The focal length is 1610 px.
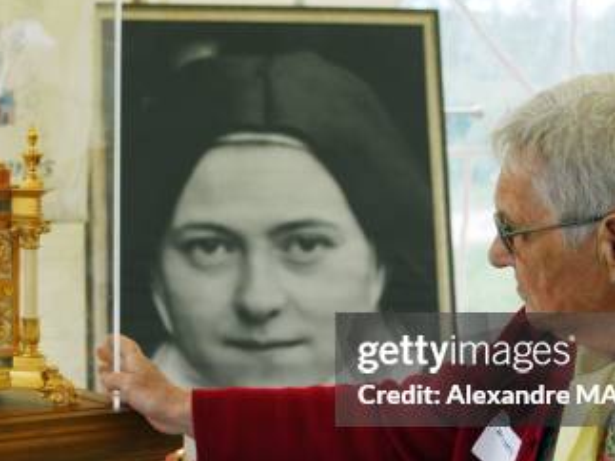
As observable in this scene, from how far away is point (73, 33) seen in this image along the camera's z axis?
253cm

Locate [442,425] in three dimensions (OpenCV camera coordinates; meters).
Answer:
(0.20, 0.30, 2.45)

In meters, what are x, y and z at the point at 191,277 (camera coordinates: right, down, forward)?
(-0.34, 0.13, 4.63)

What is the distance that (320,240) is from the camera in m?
4.77

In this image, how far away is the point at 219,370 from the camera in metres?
4.66

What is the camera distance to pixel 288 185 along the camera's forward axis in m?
4.74

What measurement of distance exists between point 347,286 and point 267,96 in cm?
61

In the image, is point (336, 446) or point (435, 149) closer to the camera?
point (336, 446)

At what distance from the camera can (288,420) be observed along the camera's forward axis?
241cm

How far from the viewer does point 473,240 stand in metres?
5.29

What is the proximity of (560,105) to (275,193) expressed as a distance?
2582 mm

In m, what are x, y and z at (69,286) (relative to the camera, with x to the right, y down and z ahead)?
(-0.37, 0.09, 2.50)

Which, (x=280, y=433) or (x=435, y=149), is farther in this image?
(x=435, y=149)

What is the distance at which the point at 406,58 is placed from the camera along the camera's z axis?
16.1 ft

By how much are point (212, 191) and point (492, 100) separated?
1.15 meters

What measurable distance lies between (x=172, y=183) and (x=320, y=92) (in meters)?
0.53

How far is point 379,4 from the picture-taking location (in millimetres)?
5017

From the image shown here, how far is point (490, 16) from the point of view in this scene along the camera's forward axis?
5.31m

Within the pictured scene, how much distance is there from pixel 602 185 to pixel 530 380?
404mm

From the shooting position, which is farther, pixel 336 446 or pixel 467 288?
pixel 467 288

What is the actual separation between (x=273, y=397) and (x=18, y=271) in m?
0.46
